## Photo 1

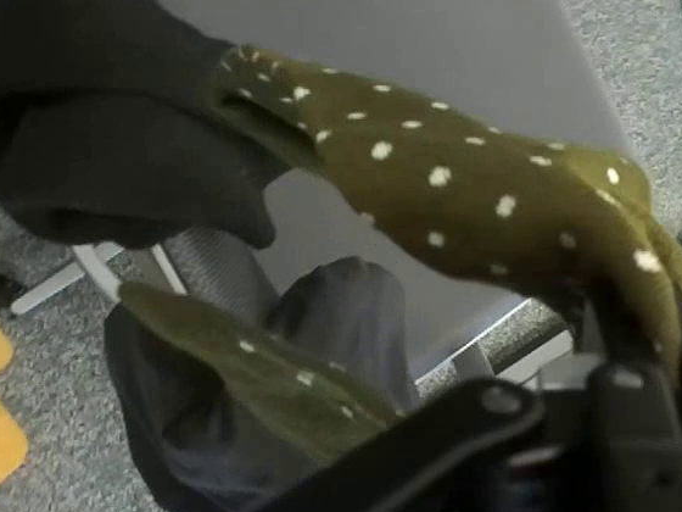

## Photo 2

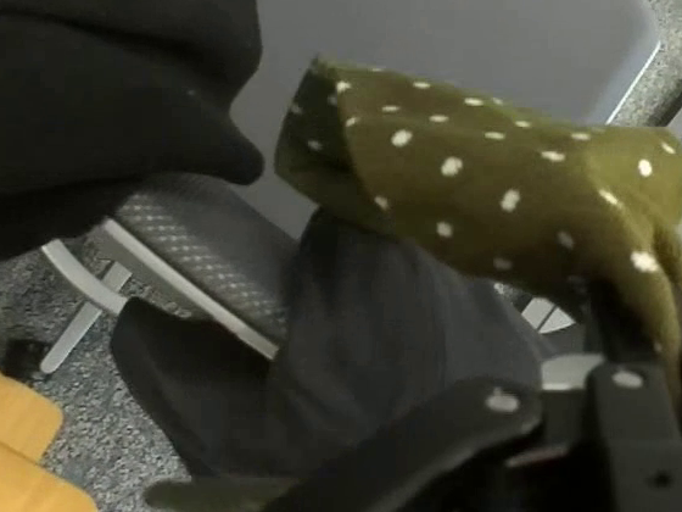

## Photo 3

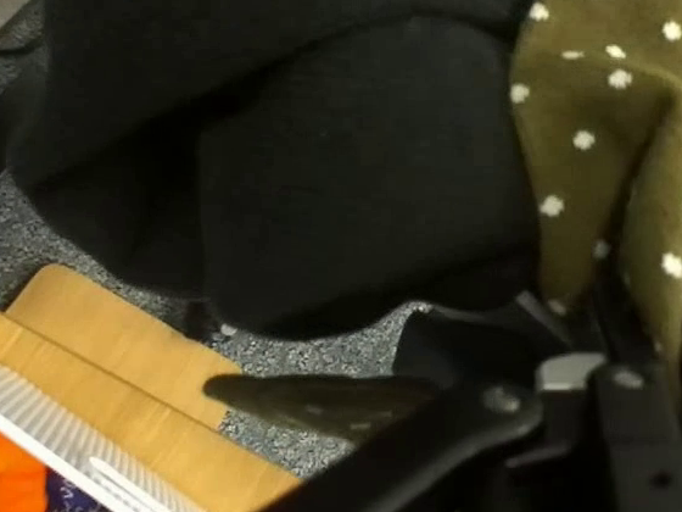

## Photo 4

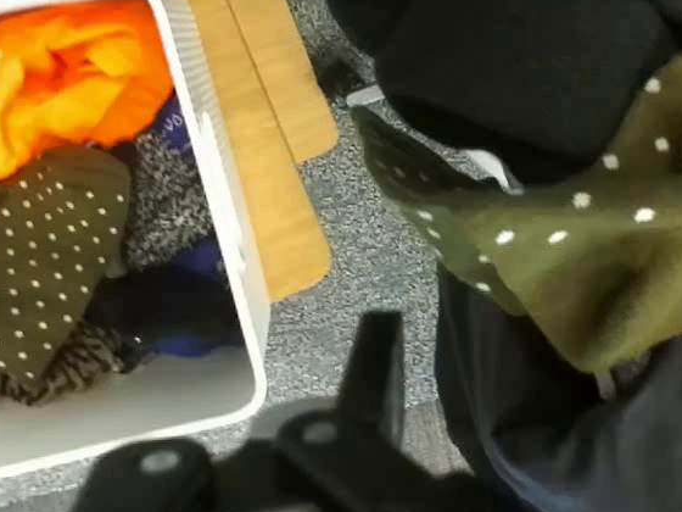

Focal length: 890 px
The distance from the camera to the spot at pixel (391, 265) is 56.1 inches.
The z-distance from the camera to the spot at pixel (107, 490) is 4.3 inches.
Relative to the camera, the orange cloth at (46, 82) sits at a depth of 25.1 inches.
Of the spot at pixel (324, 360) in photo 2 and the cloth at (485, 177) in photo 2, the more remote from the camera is the spot at pixel (324, 360) in photo 2.
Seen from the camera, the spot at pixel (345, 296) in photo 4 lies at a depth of 56.7 inches.
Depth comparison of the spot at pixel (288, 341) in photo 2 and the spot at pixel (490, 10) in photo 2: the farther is the spot at pixel (490, 10) in photo 2.
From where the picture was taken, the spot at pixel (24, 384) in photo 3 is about 23.4 inches away.
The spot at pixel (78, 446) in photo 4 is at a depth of 24.3 inches.
